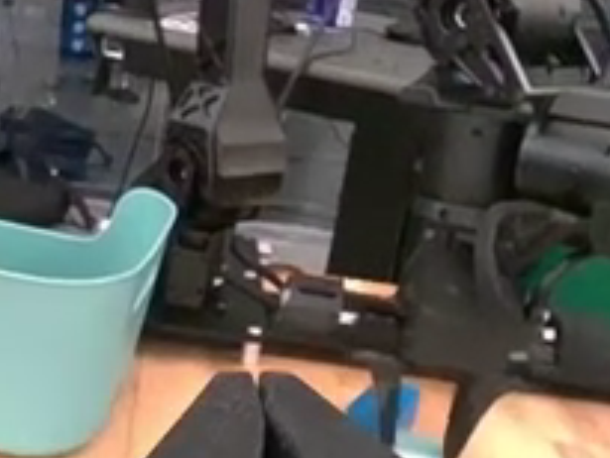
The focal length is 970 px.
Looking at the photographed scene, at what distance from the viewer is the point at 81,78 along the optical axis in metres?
3.370

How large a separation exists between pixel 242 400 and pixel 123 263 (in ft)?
1.762

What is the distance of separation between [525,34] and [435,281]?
135mm

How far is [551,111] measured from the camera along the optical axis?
19.88 inches

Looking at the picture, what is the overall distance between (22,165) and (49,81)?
448 millimetres

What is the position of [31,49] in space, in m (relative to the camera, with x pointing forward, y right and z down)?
(3.320, -0.971, -0.638)

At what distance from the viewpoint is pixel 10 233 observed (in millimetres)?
640

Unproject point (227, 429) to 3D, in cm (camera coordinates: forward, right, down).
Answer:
(8.8, -0.7, 1.8)

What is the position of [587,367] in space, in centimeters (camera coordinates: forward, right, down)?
(62.1, 17.1, 8.6)

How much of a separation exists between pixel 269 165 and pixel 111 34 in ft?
1.788

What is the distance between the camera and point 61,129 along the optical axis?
3254 mm

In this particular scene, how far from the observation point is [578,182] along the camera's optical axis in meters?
0.490

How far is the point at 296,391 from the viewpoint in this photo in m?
0.100

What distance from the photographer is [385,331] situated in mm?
713

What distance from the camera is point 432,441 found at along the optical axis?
61.9 cm

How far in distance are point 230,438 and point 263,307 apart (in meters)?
0.621

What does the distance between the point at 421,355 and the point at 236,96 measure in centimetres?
23.1

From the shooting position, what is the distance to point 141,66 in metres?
1.135
